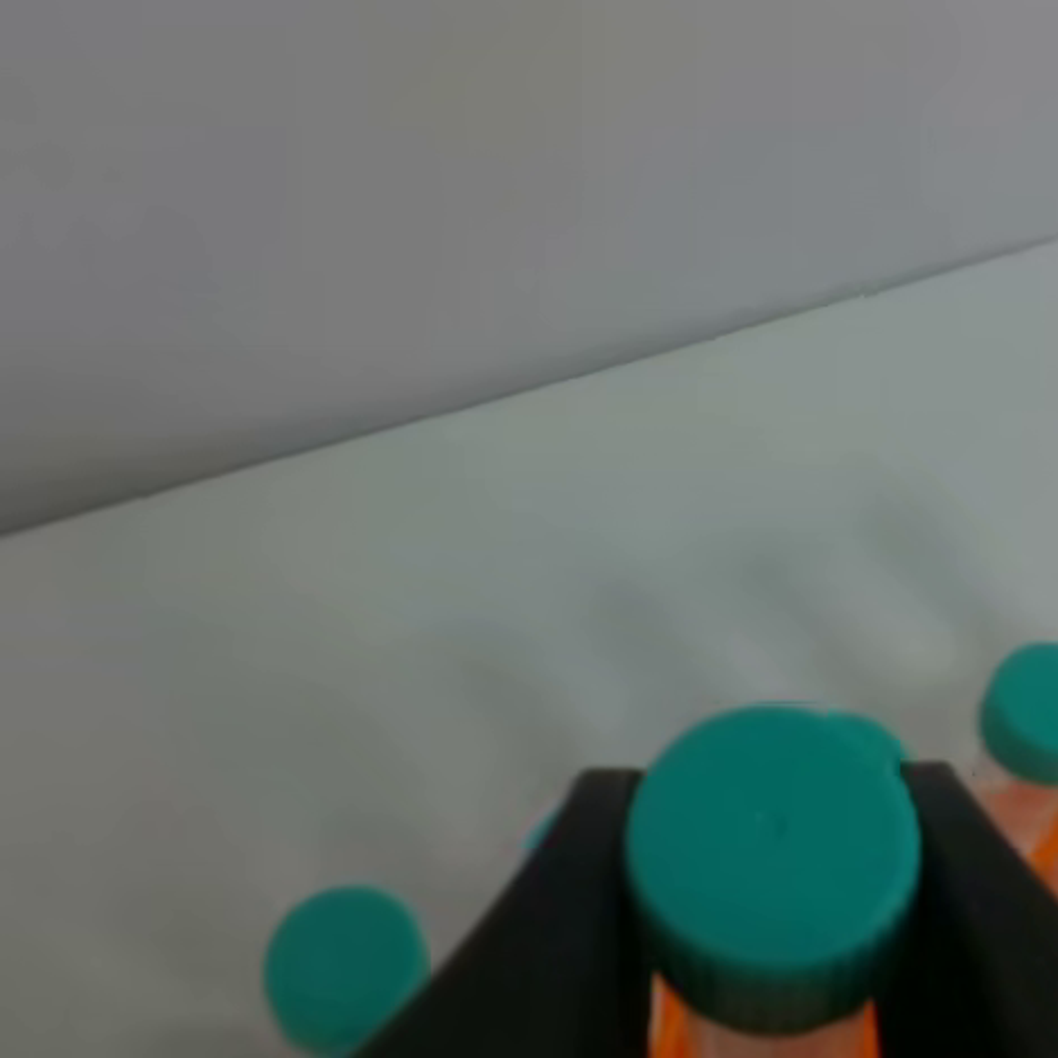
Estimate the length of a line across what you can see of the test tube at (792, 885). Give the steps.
Real span ≈ 1.9 cm
Edges: (628, 885), (917, 885)
Apparent span = 917 - 628 = 289 px
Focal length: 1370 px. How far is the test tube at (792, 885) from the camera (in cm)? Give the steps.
Depth = focal length * real span / apparent span = 1370 * 1.9 / 289 = 9.0 cm
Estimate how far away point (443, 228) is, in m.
0.383
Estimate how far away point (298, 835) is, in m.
0.334
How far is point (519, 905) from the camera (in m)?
0.087
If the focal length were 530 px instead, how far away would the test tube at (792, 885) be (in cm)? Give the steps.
Depth = focal length * real span / apparent span = 530 * 1.9 / 289 = 3.5 cm
